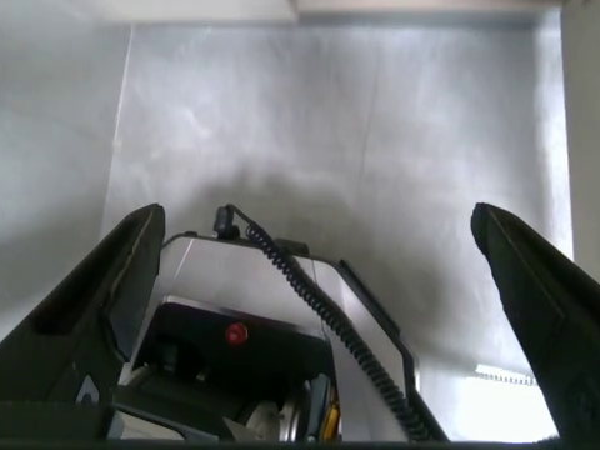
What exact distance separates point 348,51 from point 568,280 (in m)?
0.717

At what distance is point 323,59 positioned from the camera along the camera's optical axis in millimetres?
756

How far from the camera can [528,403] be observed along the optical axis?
627mm

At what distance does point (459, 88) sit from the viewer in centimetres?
68.7

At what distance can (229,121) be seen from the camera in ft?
2.659

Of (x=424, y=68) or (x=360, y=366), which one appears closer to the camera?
(x=360, y=366)

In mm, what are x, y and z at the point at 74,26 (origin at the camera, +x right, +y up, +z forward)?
(-415, 365, 744)

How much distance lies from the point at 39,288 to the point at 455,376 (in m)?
0.760

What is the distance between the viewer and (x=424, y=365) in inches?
26.65

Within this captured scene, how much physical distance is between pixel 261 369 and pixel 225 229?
0.637ft

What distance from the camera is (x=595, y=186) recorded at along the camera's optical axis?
0.452 metres

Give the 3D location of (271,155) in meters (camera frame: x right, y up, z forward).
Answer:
(-0.054, 0.131, 0.779)

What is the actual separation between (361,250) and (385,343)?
0.834ft

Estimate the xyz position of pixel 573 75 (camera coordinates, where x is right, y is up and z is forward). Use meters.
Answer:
(0.334, 0.183, 0.510)

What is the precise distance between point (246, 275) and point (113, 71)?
1.936 ft

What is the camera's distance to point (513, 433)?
0.636 metres

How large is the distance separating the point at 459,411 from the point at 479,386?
0.052 metres

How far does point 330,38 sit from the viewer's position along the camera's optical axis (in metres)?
0.752

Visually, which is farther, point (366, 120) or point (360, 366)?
point (366, 120)

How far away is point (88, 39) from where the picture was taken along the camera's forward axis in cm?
77.6
